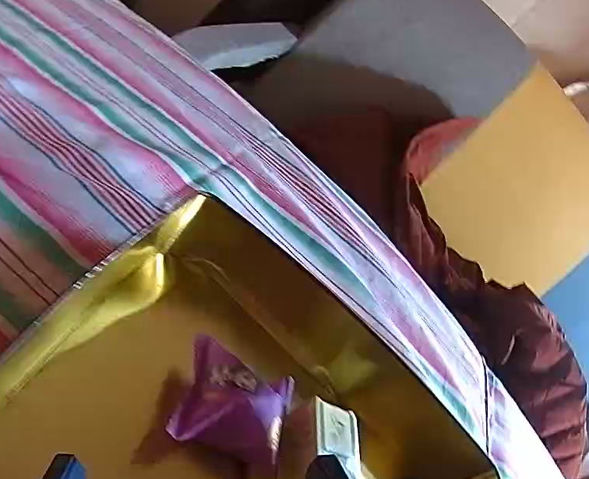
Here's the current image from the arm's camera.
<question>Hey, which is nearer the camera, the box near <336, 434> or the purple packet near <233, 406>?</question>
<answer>the purple packet</answer>
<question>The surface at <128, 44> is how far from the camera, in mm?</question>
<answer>421 millimeters</answer>
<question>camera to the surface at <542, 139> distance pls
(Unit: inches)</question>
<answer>35.8 inches</answer>
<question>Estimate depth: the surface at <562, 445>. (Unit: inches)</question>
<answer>26.2 inches</answer>
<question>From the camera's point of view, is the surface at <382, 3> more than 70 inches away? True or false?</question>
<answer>false</answer>
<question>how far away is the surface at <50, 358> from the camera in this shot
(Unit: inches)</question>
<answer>7.0 inches</answer>
